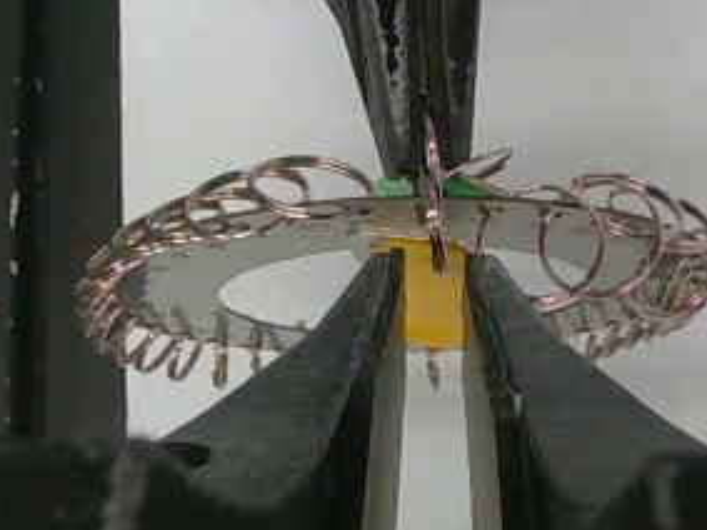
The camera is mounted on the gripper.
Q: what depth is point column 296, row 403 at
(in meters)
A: 0.091
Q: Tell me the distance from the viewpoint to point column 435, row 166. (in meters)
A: 0.160
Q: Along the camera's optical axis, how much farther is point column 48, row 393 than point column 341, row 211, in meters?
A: 0.225
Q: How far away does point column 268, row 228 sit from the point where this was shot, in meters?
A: 0.179
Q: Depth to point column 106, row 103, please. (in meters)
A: 0.428
